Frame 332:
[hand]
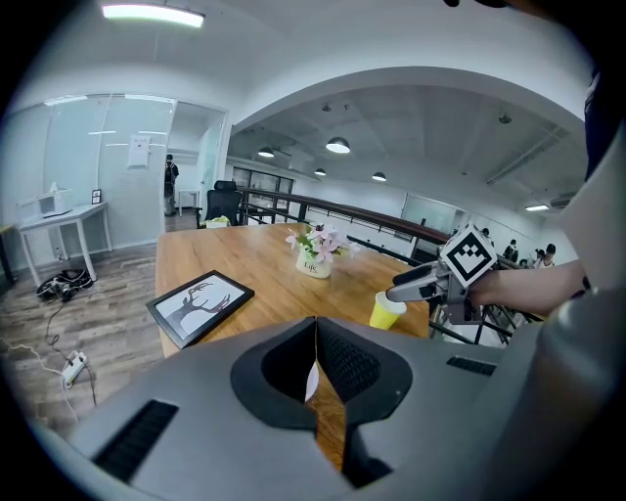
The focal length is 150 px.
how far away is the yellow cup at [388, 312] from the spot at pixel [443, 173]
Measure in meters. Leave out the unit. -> 5.62
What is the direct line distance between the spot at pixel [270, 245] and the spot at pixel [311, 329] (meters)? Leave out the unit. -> 0.61
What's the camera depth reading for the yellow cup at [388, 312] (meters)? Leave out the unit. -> 0.28
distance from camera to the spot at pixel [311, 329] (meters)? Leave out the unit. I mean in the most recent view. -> 0.10
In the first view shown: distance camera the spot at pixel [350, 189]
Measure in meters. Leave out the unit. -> 5.45
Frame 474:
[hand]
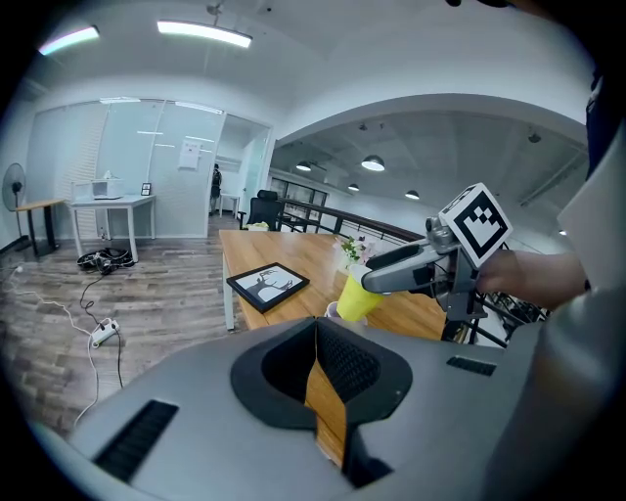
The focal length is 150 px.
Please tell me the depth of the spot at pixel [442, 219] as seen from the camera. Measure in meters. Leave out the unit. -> 0.15
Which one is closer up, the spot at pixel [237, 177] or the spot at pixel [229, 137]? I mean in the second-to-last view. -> spot at pixel [229, 137]
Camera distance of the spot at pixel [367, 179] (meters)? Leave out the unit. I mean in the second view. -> 5.54
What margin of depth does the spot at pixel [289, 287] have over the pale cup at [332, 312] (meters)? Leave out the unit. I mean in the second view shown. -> 0.15
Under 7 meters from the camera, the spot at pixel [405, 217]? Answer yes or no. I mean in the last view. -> Yes
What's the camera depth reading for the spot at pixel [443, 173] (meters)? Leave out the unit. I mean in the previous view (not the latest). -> 3.47
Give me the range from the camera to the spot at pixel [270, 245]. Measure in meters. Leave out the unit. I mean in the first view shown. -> 0.67
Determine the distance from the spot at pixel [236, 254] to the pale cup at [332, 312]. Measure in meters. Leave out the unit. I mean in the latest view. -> 0.45
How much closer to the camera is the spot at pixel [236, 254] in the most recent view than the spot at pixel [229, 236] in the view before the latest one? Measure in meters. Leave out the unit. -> 0.12
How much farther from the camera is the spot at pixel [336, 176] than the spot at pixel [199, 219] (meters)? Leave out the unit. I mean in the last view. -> 3.60
